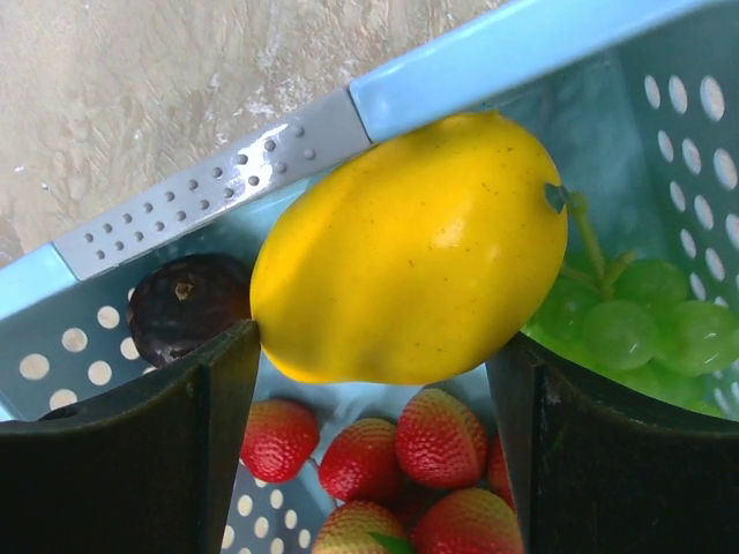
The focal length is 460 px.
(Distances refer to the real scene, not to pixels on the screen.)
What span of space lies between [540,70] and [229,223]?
0.135m

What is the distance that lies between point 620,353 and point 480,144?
0.077m

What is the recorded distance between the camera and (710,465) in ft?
0.162

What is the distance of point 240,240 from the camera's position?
7.27 inches

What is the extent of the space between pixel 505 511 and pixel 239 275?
0.131m

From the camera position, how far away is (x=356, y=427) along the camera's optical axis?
0.201m

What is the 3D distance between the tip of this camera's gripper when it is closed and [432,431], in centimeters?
5.7

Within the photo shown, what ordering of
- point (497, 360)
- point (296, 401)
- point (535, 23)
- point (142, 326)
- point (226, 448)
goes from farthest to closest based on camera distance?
point (296, 401) > point (142, 326) > point (497, 360) > point (226, 448) > point (535, 23)

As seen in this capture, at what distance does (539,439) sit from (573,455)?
18 millimetres

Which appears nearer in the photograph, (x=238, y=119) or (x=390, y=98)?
(x=390, y=98)

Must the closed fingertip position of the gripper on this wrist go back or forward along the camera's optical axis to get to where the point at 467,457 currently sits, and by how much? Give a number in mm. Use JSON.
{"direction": "forward", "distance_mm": 30}

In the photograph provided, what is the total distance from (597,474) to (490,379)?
7.1cm

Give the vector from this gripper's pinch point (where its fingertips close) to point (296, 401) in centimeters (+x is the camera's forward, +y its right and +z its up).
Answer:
(6.2, -3.7, -3.9)

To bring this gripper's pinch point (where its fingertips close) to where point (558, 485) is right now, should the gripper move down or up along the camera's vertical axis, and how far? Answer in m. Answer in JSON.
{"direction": "down", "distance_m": 0.025}

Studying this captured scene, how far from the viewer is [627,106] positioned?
0.452ft

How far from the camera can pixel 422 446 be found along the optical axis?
0.179 metres

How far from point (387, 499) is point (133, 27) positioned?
20.4 centimetres

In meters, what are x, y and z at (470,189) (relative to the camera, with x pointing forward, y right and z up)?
(0.105, 0.022, 0.022)

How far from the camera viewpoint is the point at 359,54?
0.147 metres

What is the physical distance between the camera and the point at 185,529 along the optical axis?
89 millimetres

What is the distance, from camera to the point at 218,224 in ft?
0.602

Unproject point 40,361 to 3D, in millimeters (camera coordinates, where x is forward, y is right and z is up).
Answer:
(143, -108, -25)

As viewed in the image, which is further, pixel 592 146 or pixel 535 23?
pixel 592 146

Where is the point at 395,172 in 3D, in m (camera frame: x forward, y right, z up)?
(0.108, 0.004, 0.026)

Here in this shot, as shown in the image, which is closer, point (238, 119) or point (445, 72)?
point (445, 72)

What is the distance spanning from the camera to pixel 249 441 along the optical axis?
7.71 inches

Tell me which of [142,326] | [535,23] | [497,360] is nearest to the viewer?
[535,23]
